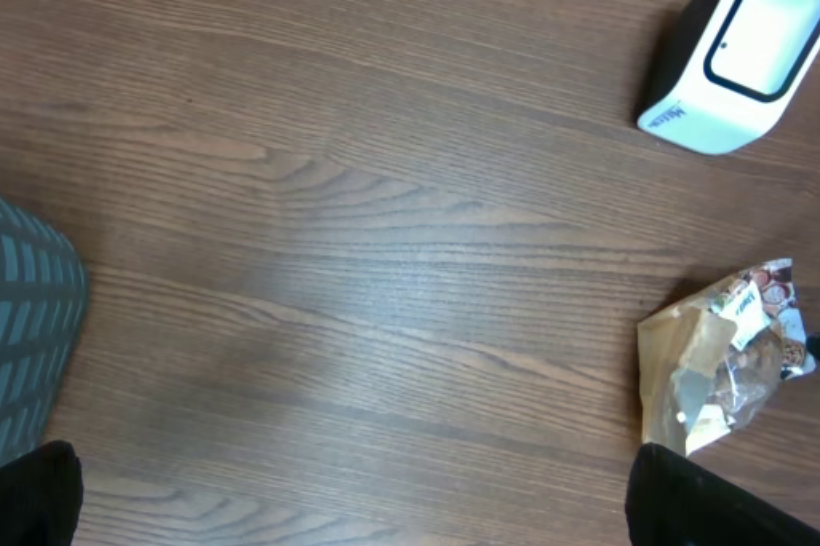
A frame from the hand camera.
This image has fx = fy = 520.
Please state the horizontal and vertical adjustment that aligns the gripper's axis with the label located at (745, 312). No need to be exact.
In gripper coordinates, pointing the fingers straight at the label located at (745, 312) calls for a shift of 317 mm right and 125 mm down.
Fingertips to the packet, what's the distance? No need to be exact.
I'd put it at 432 mm.
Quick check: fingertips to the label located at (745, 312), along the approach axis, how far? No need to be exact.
That'd be 291 mm.
